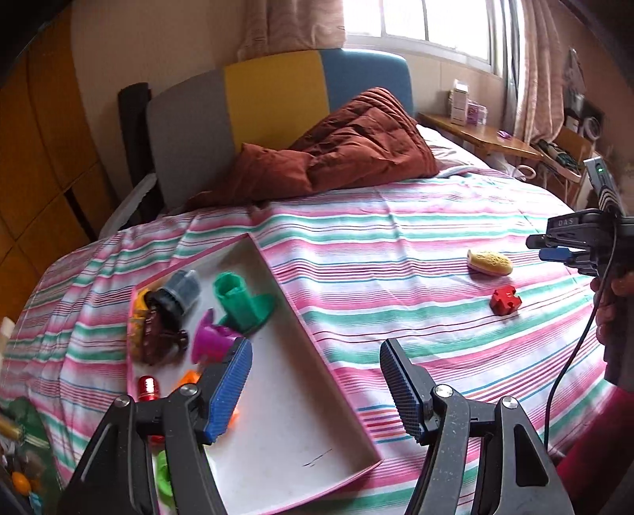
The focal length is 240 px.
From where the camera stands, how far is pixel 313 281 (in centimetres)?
27.8

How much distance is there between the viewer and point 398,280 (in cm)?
28.0

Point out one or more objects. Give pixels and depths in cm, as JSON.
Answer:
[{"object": "red cylinder", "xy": [148, 388], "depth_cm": 17.7}, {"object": "pink-rimmed white tray", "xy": [301, 416], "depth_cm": 17.8}, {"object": "grey-capped black cylinder", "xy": [180, 290], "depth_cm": 23.8}, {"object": "brown quilt", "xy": [337, 158], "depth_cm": 40.2}]

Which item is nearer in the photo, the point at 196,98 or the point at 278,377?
the point at 278,377

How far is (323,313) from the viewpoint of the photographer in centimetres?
24.6

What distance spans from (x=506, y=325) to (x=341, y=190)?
353 mm

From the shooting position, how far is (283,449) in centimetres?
15.9

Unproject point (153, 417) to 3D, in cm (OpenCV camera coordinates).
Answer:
(-5.5, 4.8, 5.9)

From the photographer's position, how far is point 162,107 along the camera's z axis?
0.665m

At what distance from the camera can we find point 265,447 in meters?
0.160

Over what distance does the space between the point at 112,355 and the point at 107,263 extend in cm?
23.9

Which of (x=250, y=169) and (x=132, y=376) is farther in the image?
(x=250, y=169)

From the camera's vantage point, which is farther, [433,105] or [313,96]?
[433,105]

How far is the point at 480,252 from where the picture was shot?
0.885 ft

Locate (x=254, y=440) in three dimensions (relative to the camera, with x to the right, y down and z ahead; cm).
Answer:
(-5.0, 13.6, 16.5)

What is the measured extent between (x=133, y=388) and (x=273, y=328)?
6.49 inches

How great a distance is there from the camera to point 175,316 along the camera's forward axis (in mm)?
220

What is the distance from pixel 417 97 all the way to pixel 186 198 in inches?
49.89
